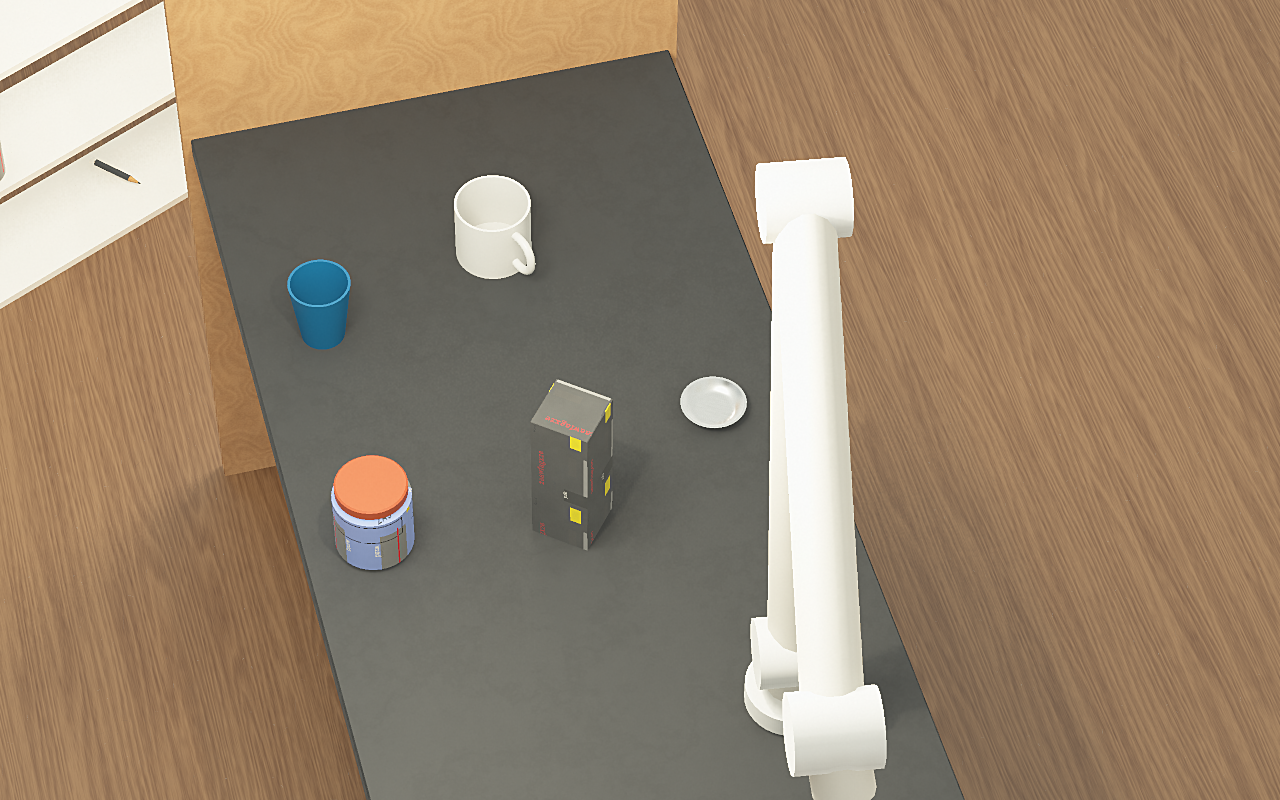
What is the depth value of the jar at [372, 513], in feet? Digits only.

12.8

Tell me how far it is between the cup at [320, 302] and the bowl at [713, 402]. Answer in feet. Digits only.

1.6

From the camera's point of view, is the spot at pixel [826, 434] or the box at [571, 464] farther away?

box at [571, 464]

